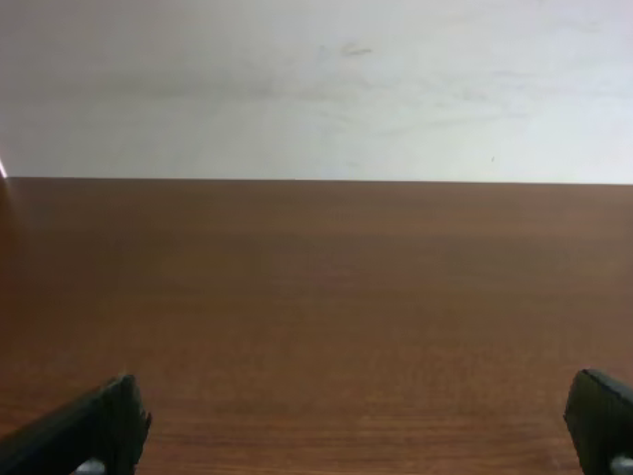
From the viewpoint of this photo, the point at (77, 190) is 65.4 centimeters away.
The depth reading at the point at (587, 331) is 33.7 centimeters.
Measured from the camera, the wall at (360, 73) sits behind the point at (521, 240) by 9.3 centimeters.
